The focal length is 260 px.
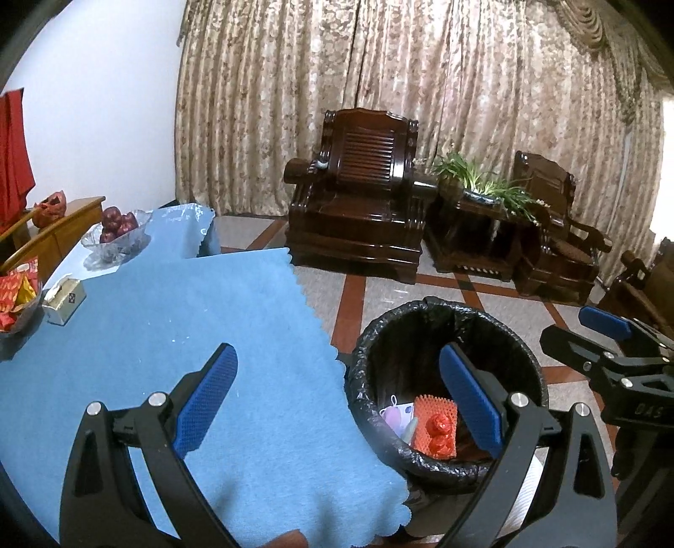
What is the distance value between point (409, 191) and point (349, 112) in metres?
0.912

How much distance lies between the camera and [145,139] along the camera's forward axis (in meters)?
1.583

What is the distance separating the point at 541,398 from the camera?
0.287m

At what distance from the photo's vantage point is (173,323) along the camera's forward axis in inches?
16.25

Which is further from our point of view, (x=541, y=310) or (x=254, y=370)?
(x=541, y=310)

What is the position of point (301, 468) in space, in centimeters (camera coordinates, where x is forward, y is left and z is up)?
(24.0, 4.4, -22.5)

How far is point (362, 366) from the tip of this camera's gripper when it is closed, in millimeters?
238

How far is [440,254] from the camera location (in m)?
1.672

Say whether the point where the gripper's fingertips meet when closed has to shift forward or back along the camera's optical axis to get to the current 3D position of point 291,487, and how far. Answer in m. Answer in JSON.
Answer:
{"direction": "forward", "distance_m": 0.087}

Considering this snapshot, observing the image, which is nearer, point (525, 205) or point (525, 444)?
point (525, 444)

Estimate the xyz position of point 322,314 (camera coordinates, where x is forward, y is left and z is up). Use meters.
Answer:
(1.244, 0.082, -0.181)

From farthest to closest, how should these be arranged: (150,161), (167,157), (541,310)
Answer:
1. (167,157)
2. (150,161)
3. (541,310)

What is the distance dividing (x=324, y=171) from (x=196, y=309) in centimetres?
160.1

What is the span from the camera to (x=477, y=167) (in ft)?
5.893

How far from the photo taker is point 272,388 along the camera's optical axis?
0.337 meters

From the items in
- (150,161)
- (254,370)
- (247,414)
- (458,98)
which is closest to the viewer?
(247,414)

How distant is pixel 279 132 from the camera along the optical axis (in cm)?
196.1

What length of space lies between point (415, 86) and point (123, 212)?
8.564 feet

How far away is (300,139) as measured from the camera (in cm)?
198.6

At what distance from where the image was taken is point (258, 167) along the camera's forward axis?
6.978 feet

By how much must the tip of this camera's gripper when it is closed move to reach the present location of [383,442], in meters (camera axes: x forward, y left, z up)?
(0.126, -0.052, -0.159)

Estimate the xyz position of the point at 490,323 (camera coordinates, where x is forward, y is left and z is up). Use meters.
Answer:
(0.442, -0.299, -0.091)

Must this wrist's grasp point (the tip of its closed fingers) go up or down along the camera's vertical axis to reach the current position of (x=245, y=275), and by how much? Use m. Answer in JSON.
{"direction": "up", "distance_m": 0.039}

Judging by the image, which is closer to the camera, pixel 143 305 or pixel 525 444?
pixel 525 444

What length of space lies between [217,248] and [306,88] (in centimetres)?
153.4

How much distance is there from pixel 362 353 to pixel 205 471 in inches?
10.84

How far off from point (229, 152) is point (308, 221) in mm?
1325
